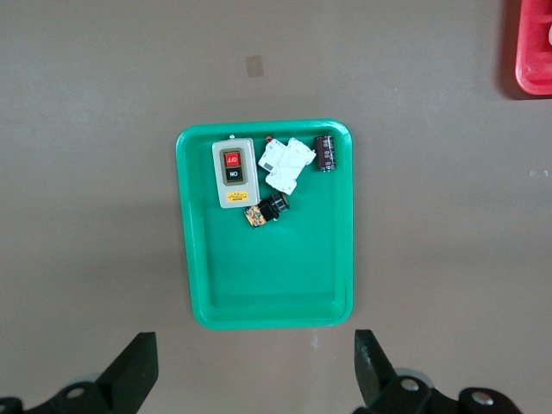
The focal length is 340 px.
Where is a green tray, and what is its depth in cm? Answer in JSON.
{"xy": [267, 285], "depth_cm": 56.8}
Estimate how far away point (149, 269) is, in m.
0.566
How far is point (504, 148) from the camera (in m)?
0.520
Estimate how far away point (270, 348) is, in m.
0.595
